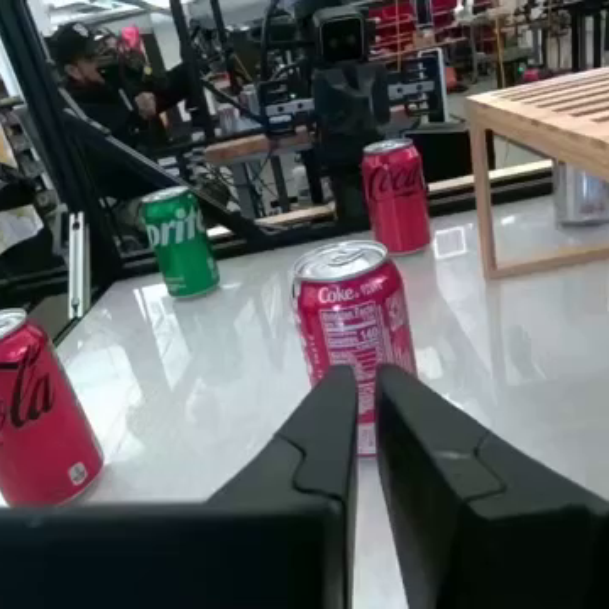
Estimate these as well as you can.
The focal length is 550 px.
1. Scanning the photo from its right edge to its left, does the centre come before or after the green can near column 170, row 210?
before
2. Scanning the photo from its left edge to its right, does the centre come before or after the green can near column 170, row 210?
after
